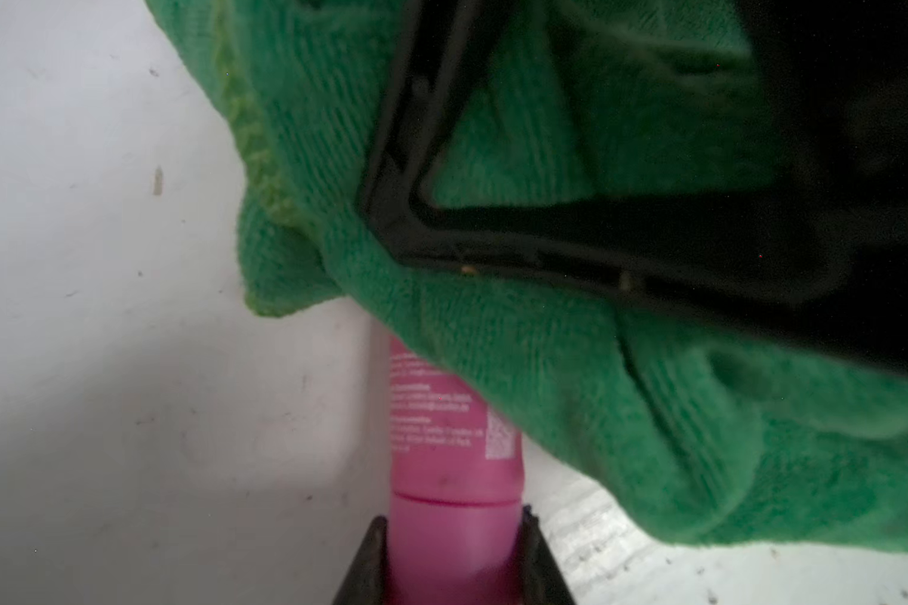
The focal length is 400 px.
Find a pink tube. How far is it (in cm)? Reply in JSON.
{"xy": [456, 450], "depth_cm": 8.2}
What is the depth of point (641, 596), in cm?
9.7
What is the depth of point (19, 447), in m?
0.100
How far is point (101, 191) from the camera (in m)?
0.109
